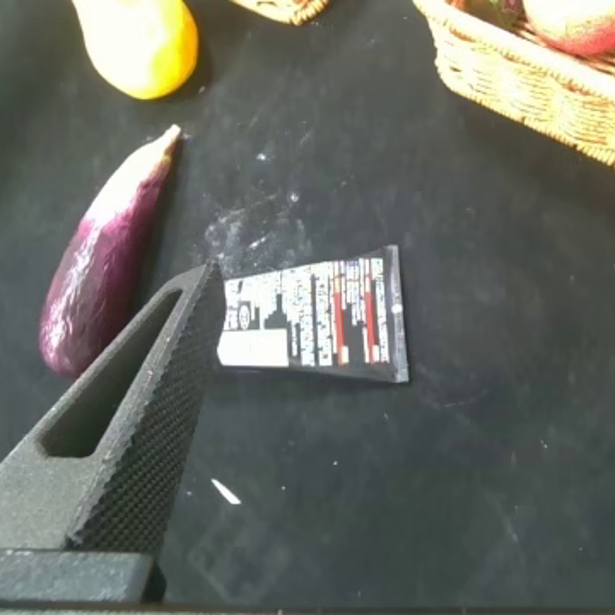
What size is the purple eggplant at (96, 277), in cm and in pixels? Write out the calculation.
Physical size ≈ 14.5 cm
Edge pixels: (69, 377), (129, 157)
Apparent size = √((129 - 69)² + (377 - 157)²) = 228 px
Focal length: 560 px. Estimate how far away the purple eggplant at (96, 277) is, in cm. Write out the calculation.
Depth = focal length · physical size / apparent size = 560 · 14.5 / 228 = 35.6 cm
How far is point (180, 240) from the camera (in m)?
0.362
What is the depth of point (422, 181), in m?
0.319
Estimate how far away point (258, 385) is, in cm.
32.6
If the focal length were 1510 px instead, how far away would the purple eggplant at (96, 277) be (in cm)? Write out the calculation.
Depth = focal length · physical size / apparent size = 1510 · 14.5 / 228 = 96.0 cm
